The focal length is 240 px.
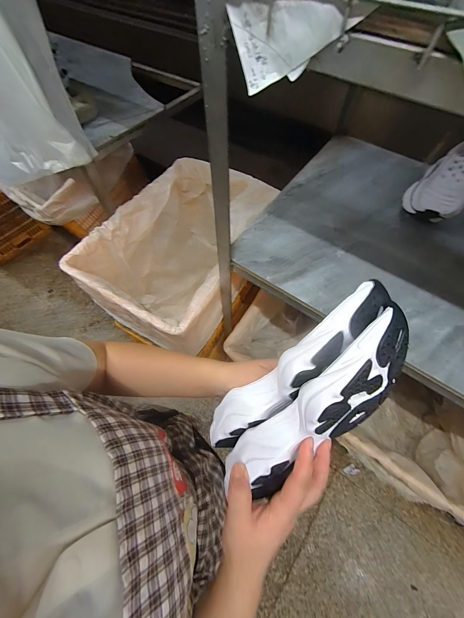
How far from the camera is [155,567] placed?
181mm

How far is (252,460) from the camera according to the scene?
0.248 meters

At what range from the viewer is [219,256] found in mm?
571

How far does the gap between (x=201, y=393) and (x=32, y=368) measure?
194mm

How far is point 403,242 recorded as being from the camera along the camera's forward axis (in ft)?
1.963

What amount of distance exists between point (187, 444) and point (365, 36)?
0.538 meters

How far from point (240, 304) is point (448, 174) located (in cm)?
80.0

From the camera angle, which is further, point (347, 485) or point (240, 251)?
point (347, 485)

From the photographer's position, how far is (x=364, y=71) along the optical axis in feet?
0.692

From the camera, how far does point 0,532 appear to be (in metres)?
0.139

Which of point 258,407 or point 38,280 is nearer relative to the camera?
point 258,407

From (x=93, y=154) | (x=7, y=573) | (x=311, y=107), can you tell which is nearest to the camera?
(x=7, y=573)

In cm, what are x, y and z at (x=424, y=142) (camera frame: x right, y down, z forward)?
(95.1, -82.6, 121.1)

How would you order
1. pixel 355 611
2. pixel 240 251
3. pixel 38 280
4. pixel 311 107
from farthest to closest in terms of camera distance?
pixel 38 280 → pixel 311 107 → pixel 355 611 → pixel 240 251

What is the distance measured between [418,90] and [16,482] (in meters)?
0.405

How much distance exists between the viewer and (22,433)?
169mm

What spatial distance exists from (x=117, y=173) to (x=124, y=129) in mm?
775

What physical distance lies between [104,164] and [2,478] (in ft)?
5.858

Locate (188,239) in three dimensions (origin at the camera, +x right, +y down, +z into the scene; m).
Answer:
(-0.229, -0.370, 1.295)

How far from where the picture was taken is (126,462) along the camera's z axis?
20.0 centimetres

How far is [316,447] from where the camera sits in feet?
0.880

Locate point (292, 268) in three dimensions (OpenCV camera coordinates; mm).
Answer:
(136, -91, 552)

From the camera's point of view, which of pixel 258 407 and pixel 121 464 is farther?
pixel 258 407
